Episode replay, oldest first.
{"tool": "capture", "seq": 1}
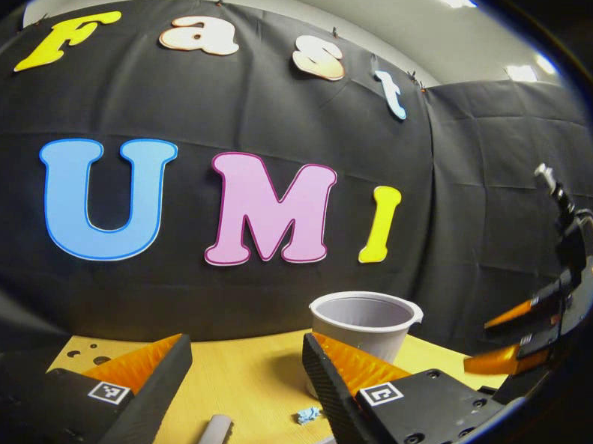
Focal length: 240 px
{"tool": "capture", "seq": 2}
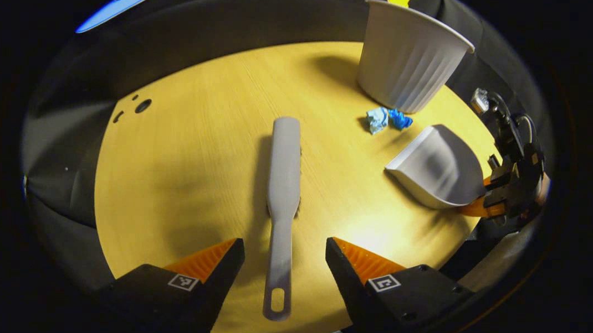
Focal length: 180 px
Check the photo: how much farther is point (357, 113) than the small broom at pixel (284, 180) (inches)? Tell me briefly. Roughly 5.4 inches.
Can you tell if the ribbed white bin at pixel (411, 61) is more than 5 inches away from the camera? Yes.
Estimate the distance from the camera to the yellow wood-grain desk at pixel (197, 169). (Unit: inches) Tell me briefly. Approximately 9.5 inches.
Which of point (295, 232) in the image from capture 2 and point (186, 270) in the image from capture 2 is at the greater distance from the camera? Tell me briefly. It would be point (295, 232) in the image from capture 2.
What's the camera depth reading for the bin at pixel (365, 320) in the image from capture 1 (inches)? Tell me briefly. Roughly 18.6 inches.
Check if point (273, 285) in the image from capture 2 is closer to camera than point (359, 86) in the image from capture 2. Yes.
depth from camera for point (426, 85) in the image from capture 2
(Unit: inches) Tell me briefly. Somewhere near 9.2 inches.
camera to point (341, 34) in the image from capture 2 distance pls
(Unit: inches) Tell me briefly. Roughly 17.9 inches from the viewpoint.
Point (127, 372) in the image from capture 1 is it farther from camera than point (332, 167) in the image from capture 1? No.
